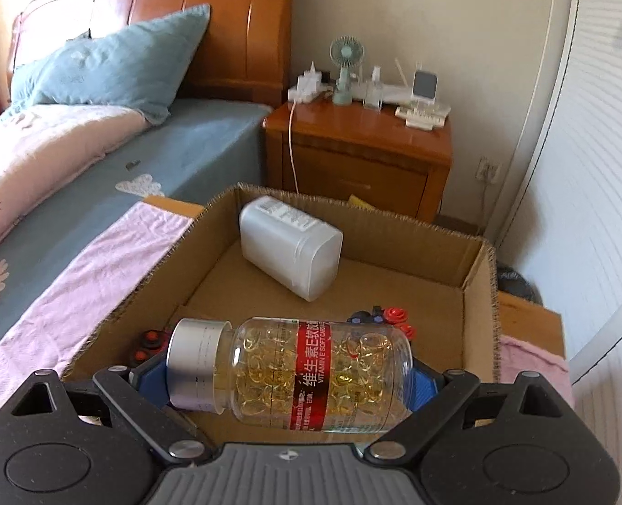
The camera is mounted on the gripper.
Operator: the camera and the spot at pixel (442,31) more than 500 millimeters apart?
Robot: Yes.
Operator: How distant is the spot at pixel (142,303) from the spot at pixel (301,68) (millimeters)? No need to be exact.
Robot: 1032 millimeters.
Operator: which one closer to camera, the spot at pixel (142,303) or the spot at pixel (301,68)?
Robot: The spot at pixel (142,303).
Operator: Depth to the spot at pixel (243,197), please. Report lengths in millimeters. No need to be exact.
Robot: 324 millimeters.
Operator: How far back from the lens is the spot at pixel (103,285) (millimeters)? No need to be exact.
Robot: 311 millimeters.
